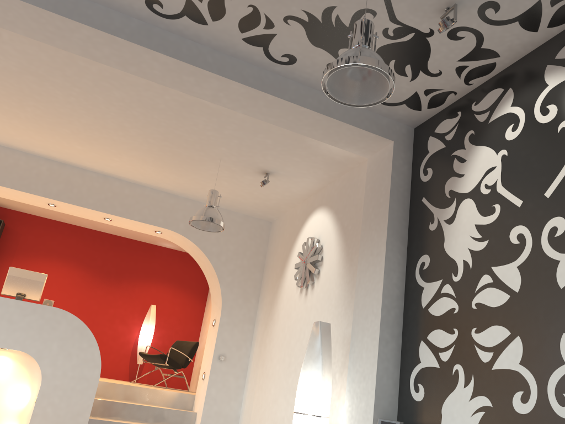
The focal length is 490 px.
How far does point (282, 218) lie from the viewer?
6796mm

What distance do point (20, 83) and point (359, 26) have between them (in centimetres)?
345

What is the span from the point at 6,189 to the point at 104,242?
3.21 m

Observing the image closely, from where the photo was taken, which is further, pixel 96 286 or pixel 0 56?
pixel 96 286

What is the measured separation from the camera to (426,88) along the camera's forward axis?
12.3 feet

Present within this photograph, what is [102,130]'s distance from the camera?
5202 mm

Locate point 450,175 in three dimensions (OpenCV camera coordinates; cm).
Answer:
(126, -27, 366)

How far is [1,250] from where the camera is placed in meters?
8.35

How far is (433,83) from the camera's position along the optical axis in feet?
12.1

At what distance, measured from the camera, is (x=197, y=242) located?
6661 mm

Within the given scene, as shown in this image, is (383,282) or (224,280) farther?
(224,280)

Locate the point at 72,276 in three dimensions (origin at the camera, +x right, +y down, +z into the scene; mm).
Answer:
(-3727, 1151, 8687)

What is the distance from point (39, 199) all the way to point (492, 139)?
5.28 m

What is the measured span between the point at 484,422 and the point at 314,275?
2741 mm

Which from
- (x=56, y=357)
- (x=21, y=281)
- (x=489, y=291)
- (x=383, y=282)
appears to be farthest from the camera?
(x=21, y=281)

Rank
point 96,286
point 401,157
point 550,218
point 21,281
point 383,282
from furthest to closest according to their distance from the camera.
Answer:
point 96,286
point 21,281
point 401,157
point 383,282
point 550,218

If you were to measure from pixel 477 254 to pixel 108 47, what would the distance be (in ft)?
9.62

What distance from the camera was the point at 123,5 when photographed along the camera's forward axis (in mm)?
3383

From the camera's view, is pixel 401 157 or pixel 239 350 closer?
pixel 401 157

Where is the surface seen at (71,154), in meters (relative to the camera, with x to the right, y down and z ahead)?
(-2.57, -0.69, 5.95)

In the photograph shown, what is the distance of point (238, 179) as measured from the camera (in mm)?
5897

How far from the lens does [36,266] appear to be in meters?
8.50

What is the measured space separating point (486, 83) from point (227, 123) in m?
2.32
